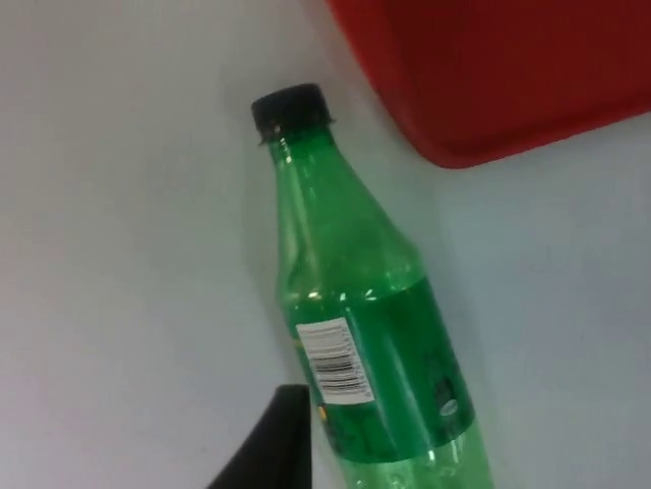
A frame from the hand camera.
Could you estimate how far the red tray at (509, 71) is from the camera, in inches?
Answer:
11.5 in from the camera.
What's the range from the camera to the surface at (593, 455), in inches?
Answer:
Its depth is about 12.4 in.
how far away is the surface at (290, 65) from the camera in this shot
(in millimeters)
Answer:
About 276 mm.
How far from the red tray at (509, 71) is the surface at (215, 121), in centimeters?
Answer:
About 13.7 cm apart.
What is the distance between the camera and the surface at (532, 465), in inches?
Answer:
Roughly 12.2 in.
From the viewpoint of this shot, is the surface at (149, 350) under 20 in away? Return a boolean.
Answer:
true
